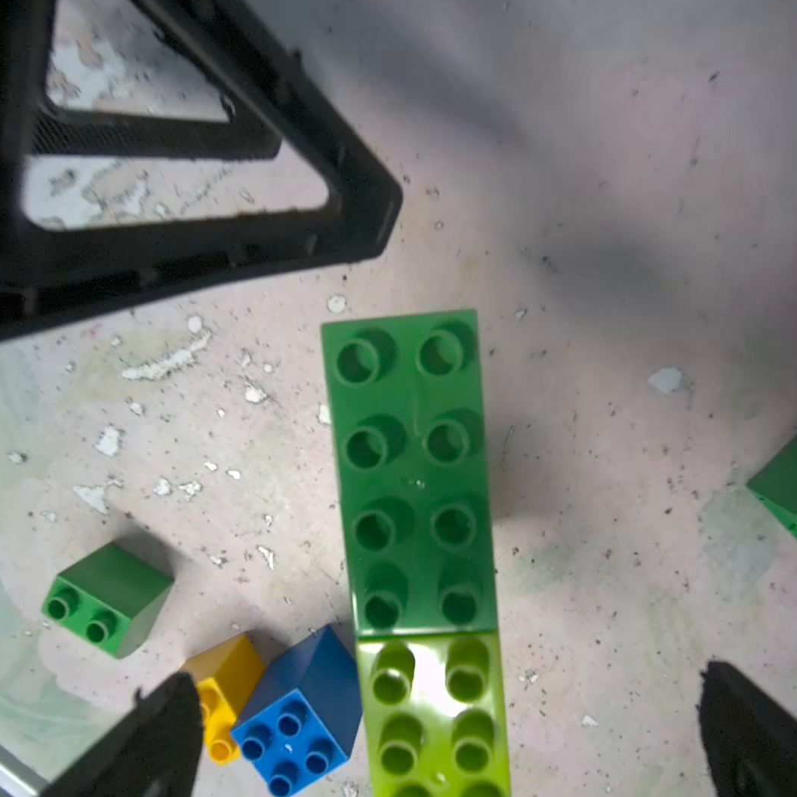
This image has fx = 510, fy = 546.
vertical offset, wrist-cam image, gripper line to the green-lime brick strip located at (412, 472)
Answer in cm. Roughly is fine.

The tool-frame vertical offset from the gripper line to the green-lime brick strip located at (412, 472) comes out to 3cm up.

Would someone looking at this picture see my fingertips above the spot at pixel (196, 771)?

Yes.

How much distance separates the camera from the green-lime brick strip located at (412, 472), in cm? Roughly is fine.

The camera sees the green-lime brick strip located at (412, 472) at a depth of 10cm.

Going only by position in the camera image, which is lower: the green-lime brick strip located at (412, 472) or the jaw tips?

In the camera image, the jaw tips appear lower than the green-lime brick strip located at (412, 472).

